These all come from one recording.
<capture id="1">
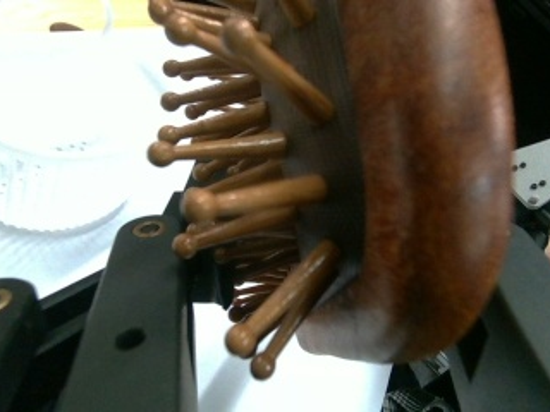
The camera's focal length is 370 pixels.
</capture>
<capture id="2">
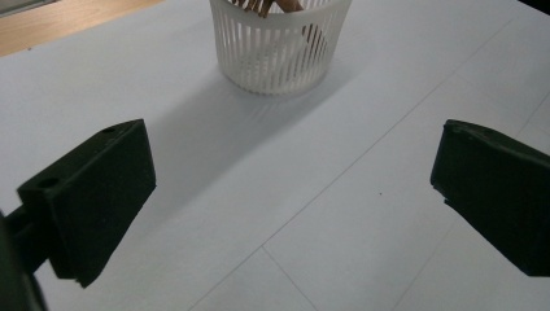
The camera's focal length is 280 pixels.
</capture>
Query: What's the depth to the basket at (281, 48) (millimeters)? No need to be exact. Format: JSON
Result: {"result_mm": 227}
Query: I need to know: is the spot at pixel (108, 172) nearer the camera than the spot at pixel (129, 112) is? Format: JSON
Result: {"result": true}
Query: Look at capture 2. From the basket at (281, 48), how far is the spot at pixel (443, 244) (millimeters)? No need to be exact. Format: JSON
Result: {"result_mm": 202}
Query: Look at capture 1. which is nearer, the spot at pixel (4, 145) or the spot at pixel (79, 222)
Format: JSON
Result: {"result": "spot at pixel (4, 145)"}
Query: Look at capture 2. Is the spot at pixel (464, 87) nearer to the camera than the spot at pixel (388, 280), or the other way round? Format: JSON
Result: {"result": "spot at pixel (388, 280)"}
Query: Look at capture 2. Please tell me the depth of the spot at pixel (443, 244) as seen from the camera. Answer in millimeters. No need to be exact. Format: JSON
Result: {"result_mm": 222}
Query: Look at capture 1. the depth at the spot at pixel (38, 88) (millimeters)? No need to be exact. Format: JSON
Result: {"result_mm": 283}
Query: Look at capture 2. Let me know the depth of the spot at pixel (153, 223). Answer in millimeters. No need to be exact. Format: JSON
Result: {"result_mm": 207}
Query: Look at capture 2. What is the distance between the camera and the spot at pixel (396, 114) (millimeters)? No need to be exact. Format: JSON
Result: {"result_mm": 288}
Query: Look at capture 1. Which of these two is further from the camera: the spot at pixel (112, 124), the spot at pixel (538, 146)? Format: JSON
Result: {"result": "spot at pixel (112, 124)"}
